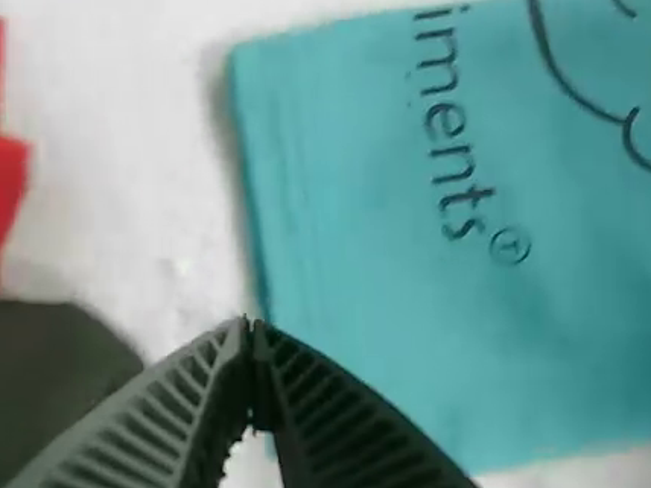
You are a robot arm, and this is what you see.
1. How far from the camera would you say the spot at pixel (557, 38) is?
0.215 m.
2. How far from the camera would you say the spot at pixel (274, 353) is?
0.122 m.
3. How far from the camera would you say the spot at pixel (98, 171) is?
0.231 m.
